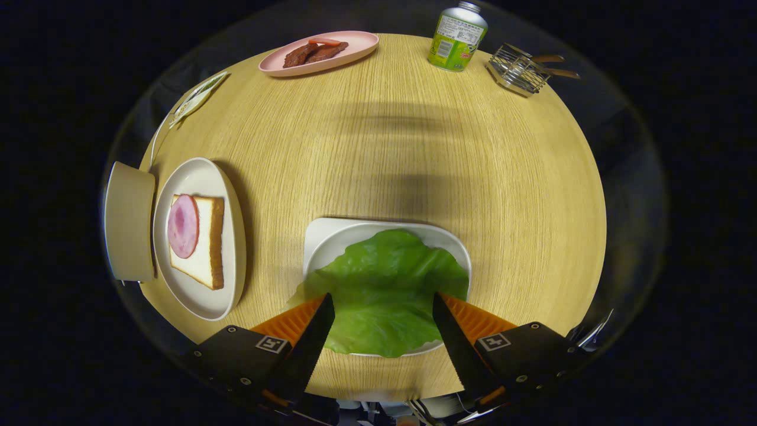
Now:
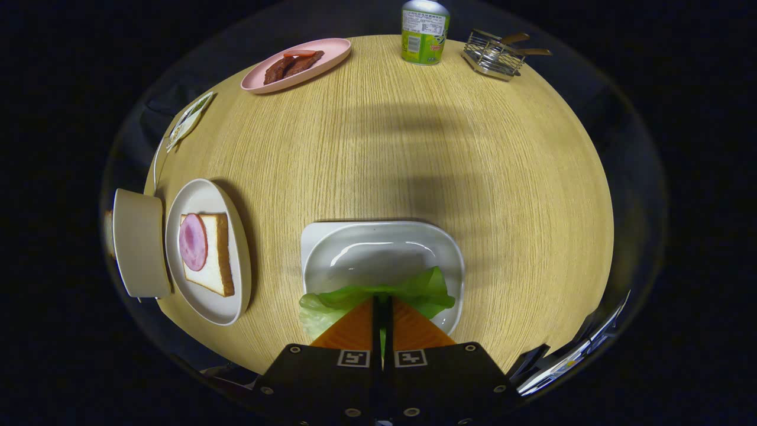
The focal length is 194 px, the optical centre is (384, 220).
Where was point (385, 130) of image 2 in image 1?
[406, 129]
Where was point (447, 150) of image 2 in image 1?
[465, 156]
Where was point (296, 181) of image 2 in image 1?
[307, 172]
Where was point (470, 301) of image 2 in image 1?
hidden
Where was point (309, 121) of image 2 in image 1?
[327, 110]
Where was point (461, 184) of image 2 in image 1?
[476, 192]
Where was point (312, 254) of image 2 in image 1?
[316, 251]
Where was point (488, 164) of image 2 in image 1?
[502, 176]
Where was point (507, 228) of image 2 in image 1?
[513, 240]
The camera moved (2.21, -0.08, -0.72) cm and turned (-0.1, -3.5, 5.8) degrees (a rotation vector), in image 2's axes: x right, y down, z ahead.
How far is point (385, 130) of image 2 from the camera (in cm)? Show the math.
Match in image 1: (406, 129)
Lens distortion: too large to triangulate
Estimated depth ≈ 18.6 cm
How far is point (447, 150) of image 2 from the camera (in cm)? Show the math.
Match in image 1: (465, 156)
Lens distortion: too large to triangulate
Estimated depth ≈ 17.9 cm
